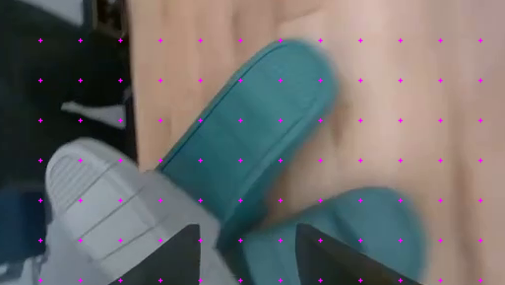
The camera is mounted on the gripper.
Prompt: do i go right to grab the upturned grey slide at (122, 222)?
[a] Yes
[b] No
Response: [b] No

